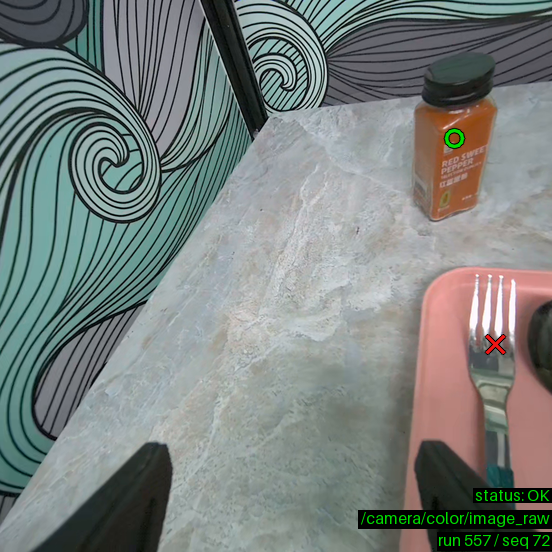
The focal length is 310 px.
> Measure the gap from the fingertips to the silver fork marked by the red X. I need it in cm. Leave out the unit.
15.9
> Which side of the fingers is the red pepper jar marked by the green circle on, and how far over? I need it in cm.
right by 11.1
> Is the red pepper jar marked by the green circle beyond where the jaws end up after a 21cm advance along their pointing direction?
No.
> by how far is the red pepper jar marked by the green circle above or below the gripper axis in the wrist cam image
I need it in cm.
up by 7.2
